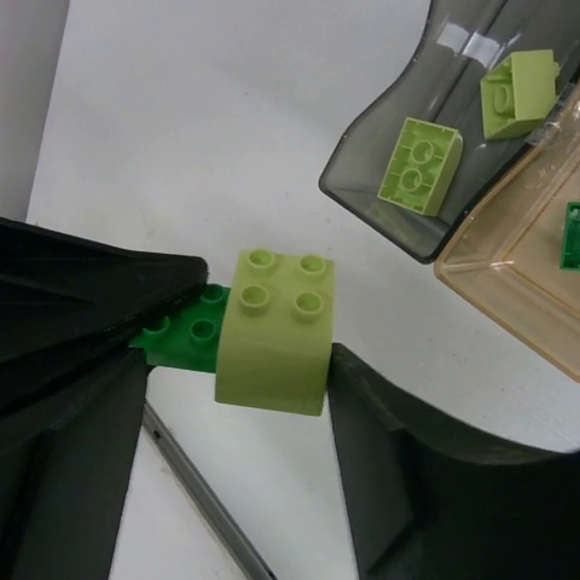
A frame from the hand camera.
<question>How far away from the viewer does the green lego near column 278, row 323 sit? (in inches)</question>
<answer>5.5 inches</answer>
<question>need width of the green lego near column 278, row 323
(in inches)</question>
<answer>1.2 inches</answer>
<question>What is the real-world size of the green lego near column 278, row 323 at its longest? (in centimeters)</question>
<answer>4.9 centimeters</answer>
